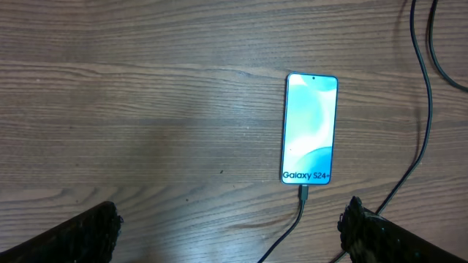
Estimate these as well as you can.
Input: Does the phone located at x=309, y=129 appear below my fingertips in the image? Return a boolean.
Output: False
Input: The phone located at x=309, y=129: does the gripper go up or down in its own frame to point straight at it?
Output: Down
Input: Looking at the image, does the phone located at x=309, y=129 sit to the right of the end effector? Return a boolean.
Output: True
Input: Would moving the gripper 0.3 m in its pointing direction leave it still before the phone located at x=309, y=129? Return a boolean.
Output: False
